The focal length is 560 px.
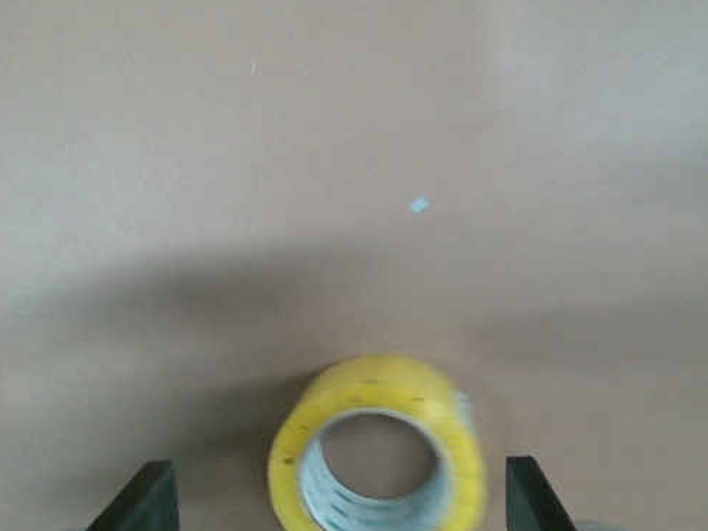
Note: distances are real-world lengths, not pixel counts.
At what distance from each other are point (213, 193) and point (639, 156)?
0.241 meters

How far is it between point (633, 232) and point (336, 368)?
18.4 centimetres

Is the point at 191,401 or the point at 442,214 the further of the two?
the point at 191,401

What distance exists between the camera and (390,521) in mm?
319

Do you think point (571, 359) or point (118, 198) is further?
point (118, 198)

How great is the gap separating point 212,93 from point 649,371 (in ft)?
0.976

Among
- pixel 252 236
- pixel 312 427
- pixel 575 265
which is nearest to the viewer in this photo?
pixel 312 427

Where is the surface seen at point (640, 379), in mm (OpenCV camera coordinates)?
(166, 66, 315)

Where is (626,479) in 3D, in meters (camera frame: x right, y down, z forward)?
(0.161, 0.127, 0.323)

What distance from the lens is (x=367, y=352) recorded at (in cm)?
33.3

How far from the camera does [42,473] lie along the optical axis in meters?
0.369

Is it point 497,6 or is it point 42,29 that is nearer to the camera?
point 497,6

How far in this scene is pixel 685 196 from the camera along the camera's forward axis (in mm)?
299

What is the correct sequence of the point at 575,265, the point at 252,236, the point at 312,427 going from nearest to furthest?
the point at 312,427 → the point at 575,265 → the point at 252,236

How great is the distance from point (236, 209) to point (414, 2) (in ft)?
0.502

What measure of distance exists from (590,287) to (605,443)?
9.4 centimetres

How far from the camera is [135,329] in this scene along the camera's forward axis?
348 mm

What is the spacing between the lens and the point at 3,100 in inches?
13.32

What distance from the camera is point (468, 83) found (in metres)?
0.305

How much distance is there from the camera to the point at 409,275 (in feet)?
1.063

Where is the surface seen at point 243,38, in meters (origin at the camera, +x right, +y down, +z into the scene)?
(-0.062, -0.128, 0.316)

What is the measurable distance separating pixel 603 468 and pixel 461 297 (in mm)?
133

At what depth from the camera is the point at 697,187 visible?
0.297m
